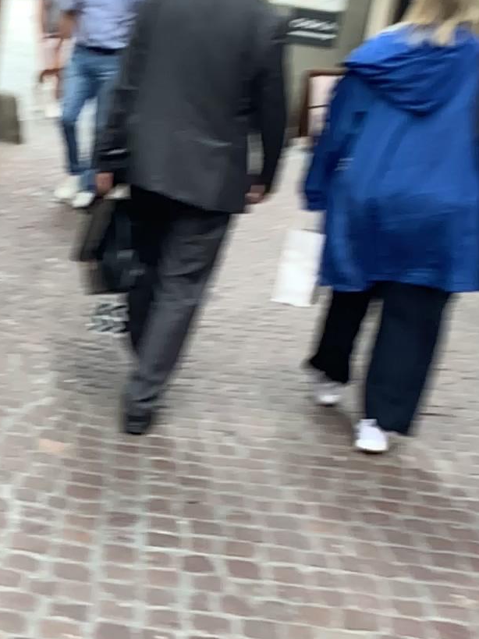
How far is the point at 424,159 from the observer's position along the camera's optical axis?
12.9ft

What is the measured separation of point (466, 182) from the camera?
3.93 meters

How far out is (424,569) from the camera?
10.9 feet

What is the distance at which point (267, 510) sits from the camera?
3556 mm

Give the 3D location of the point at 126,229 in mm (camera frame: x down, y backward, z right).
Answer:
(-286, -3928, -359)

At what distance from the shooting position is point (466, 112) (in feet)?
12.7

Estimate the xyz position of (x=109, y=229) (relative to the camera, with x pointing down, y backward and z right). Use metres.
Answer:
(-0.29, -3.94, -0.42)

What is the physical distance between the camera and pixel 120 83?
392 cm

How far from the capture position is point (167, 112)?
12.6 ft

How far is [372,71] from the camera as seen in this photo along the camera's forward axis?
397cm

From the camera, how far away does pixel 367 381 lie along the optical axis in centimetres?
425
